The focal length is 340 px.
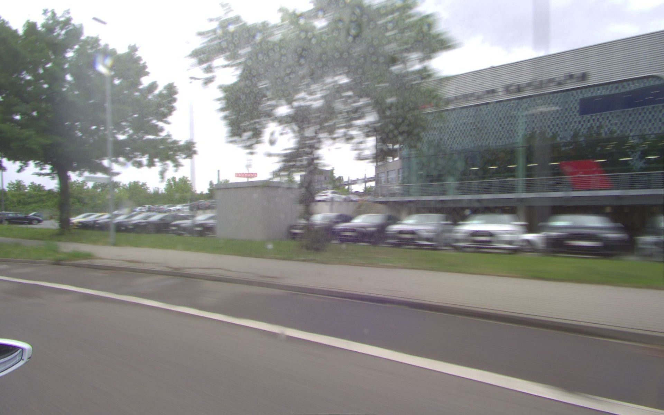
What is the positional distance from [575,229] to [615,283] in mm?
3944

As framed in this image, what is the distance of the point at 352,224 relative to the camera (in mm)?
14169

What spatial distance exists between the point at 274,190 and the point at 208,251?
4.63m

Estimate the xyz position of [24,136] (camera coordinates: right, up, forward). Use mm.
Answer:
(-15034, 3614, 16564)

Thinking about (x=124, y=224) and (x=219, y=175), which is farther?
(x=219, y=175)

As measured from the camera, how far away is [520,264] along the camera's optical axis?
792 centimetres

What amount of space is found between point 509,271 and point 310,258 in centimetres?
521

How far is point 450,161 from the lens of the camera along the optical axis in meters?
76.0

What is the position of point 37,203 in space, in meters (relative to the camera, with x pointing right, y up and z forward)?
(-66.62, 2.32, 76.75)

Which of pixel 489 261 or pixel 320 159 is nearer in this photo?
pixel 489 261

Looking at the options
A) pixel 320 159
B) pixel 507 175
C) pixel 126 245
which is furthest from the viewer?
pixel 507 175

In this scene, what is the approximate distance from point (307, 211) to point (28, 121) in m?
16.8

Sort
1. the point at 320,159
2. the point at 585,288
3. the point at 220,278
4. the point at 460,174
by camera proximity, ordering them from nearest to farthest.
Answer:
the point at 585,288 → the point at 220,278 → the point at 320,159 → the point at 460,174

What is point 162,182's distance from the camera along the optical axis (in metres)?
23.1

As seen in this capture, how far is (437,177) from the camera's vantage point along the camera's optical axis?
75.0 meters

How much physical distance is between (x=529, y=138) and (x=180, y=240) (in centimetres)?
7154

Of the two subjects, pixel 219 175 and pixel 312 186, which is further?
pixel 219 175

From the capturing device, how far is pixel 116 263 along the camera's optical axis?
10540mm

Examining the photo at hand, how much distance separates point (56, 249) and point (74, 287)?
7117mm

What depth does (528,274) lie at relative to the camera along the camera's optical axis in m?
7.07

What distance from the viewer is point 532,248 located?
57.4ft

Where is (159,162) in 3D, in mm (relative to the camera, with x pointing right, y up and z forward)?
(-11879, 3376, 23373)

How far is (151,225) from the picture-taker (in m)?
23.8
